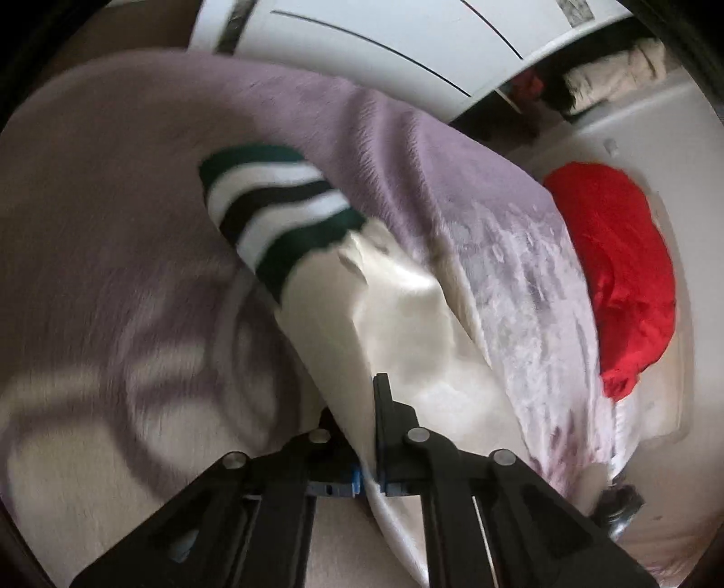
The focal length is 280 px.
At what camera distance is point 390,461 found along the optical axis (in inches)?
2.75

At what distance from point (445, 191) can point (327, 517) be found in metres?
0.262

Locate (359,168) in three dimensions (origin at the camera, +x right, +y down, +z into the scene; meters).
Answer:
(-0.004, -0.097, 0.176)

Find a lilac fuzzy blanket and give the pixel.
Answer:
(113,226)

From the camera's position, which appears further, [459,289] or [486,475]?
[459,289]

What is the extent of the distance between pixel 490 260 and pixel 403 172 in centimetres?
12.3

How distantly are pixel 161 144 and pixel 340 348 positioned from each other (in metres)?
0.148

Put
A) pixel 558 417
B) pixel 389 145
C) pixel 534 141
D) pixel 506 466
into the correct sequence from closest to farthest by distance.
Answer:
1. pixel 506 466
2. pixel 389 145
3. pixel 558 417
4. pixel 534 141

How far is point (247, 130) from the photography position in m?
0.134

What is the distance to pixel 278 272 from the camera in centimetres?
10.4

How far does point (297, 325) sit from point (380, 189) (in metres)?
0.125

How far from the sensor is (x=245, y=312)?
12.0 cm

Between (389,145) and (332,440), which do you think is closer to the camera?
(332,440)

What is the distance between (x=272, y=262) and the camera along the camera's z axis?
10.3cm

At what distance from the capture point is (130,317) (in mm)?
86

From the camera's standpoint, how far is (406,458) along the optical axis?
7.1 cm

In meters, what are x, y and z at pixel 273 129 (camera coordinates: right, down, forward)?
(-0.058, -0.113, 0.143)

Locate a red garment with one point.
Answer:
(619, 271)

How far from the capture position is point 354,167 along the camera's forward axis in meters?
0.173
